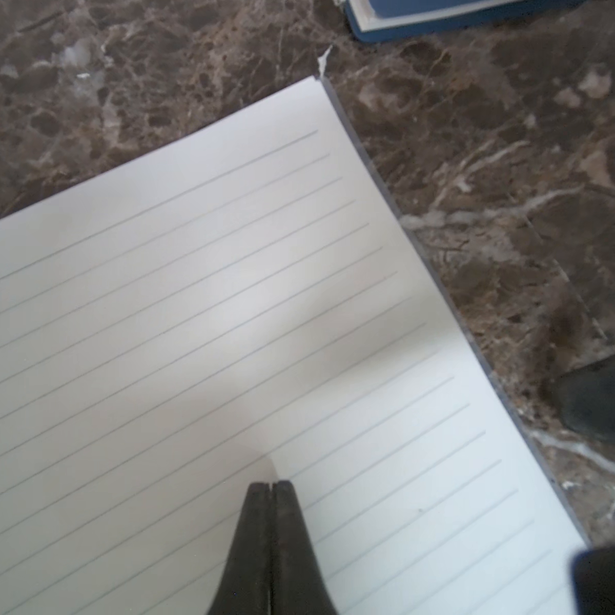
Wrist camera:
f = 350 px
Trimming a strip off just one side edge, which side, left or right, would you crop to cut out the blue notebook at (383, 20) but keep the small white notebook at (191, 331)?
right

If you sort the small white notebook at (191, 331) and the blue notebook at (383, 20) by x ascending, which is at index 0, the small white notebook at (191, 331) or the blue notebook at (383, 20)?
the small white notebook

